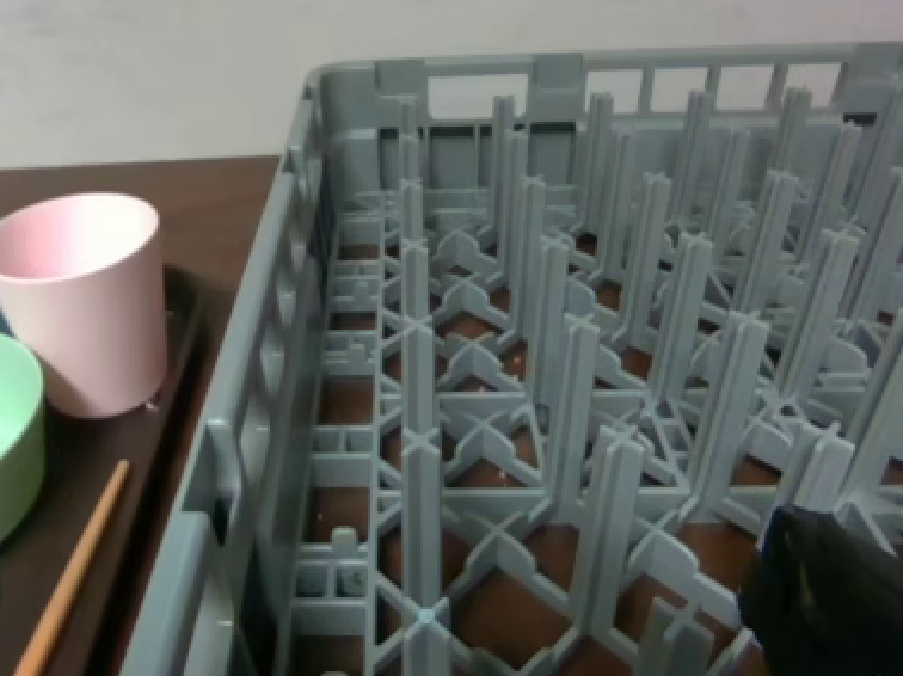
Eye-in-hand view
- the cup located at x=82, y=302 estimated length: 10.0 cm
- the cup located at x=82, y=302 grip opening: 6.4 cm
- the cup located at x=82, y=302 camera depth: 30.8 cm
